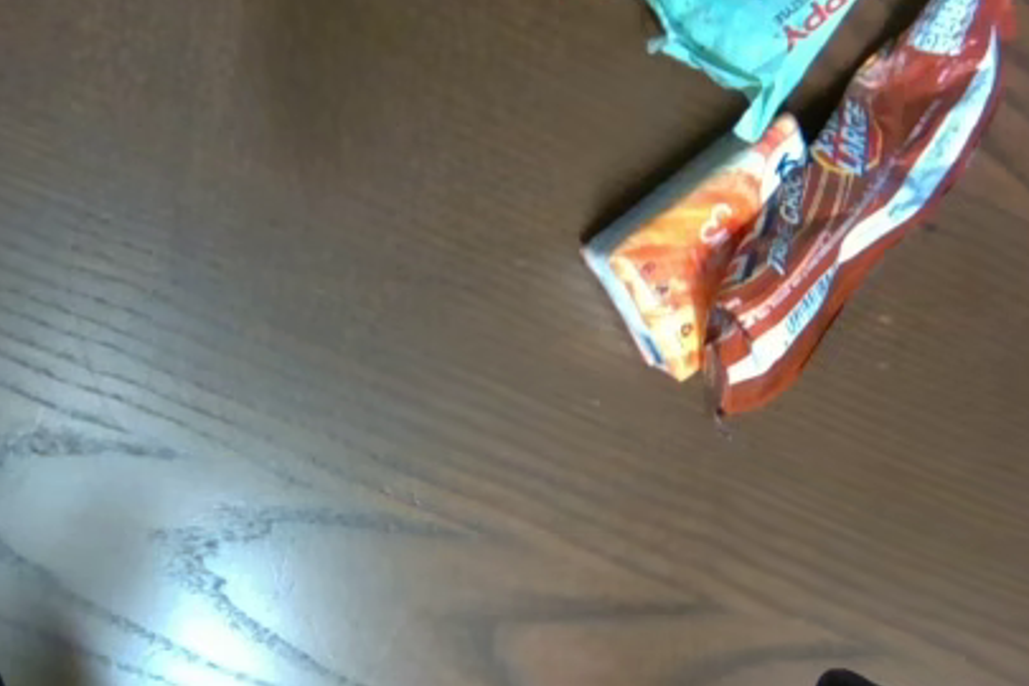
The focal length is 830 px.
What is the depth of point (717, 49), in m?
0.236
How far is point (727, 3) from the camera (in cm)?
23.1
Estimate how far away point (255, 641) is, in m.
0.308
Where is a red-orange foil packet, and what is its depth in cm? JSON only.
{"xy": [900, 133], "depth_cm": 25.3}
